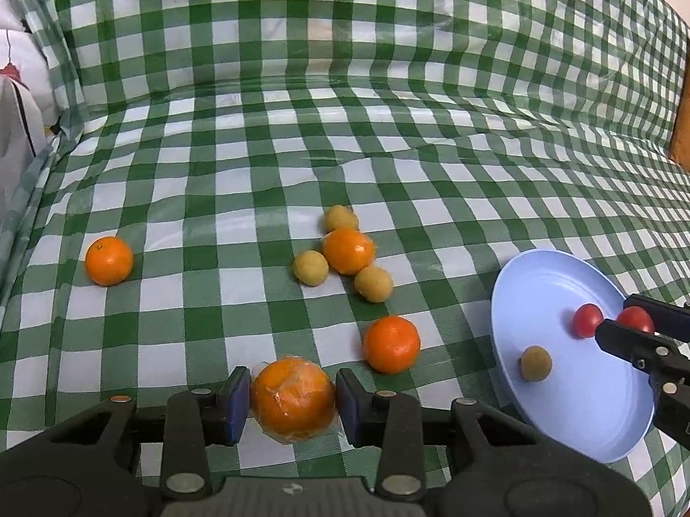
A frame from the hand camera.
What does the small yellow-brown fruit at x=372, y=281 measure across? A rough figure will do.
3 cm

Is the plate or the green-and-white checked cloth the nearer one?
the plate

